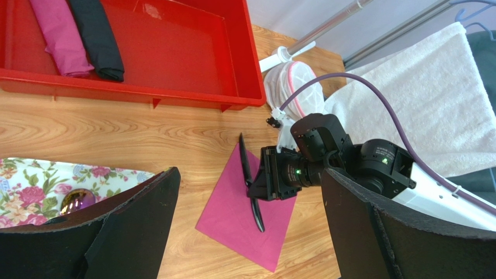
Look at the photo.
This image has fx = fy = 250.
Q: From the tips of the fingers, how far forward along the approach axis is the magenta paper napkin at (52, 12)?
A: Around 31.5 centimetres forward.
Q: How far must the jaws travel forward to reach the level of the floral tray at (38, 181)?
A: Looks like 9.3 centimetres.
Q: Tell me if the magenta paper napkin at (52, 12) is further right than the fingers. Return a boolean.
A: false
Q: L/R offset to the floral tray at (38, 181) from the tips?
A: My estimate is 29.1 centimetres to the left.
